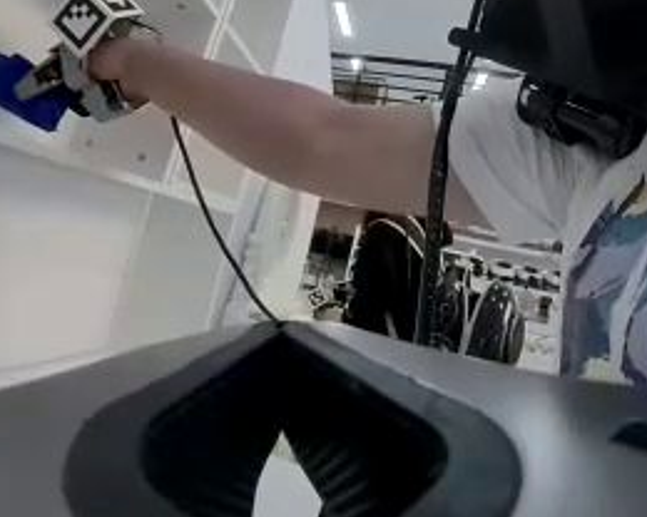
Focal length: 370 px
### Is it the case that the spot at 202,1 lies farther from the camera than the spot at 444,50? True or false?
False.

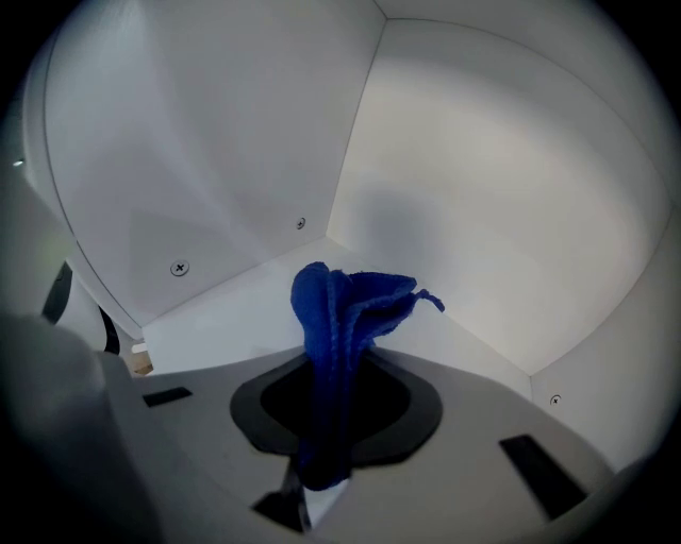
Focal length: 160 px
### Is it the case that the spot at 296,149 lies farther from the camera than the spot at 196,241? True or false?
True.

